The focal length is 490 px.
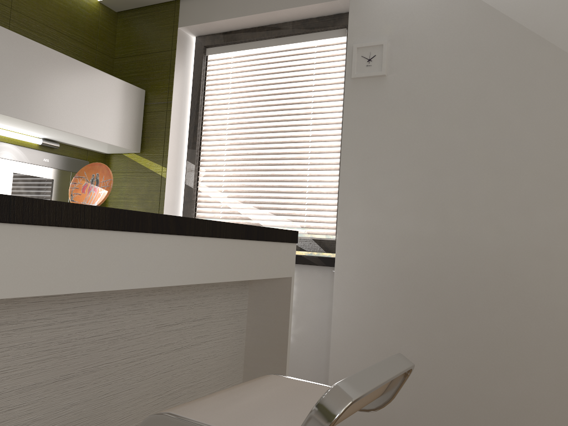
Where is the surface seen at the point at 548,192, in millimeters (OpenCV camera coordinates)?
(1158, -89, 2156)

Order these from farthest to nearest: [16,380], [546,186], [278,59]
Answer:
[278,59] → [546,186] → [16,380]

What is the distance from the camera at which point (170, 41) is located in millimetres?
3322

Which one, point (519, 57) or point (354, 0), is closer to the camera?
point (519, 57)

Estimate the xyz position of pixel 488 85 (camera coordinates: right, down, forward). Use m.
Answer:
(0.96, -0.60, 2.30)

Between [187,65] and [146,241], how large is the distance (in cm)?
242

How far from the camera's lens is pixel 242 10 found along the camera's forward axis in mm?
3089

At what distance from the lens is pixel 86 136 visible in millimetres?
2929

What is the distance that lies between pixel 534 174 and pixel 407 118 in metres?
0.64

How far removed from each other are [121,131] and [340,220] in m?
1.58

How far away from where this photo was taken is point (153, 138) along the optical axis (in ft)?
10.9

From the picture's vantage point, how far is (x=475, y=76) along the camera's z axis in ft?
7.65

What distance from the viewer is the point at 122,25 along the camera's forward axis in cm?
353

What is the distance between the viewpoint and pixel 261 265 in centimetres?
183

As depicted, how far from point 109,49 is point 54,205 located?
2846 mm

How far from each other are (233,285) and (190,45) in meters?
2.07

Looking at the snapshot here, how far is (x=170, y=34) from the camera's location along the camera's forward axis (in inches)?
131

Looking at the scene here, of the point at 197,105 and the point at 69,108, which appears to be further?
the point at 197,105

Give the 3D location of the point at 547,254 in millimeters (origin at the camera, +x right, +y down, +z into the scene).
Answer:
(1144, 182, 2138)

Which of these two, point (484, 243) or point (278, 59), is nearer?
point (484, 243)

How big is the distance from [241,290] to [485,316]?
1109 mm

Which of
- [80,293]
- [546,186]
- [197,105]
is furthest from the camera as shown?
[197,105]

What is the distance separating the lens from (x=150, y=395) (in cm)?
160
